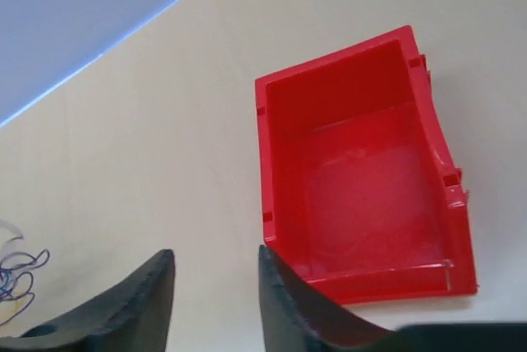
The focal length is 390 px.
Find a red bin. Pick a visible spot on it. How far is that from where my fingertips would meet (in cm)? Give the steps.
Where the fingertips would meet: at (215, 258), depth: about 14.9 cm
Red bin: at (376, 282), depth: about 25.6 cm
Forward = object depth - fingertip depth = 25.6 - 14.9 = 10.7 cm
Right of the fingertips: about 10.2 cm
Down from the fingertips: about 3.0 cm
Distance = sqrt(forward^2 + right^2 + down^2) = sqrt(10.7^2 + 10.2^2 + 3.0^2) = 15.1 cm
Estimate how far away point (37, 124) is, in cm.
59.8
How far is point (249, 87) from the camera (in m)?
0.424
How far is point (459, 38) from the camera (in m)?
0.332
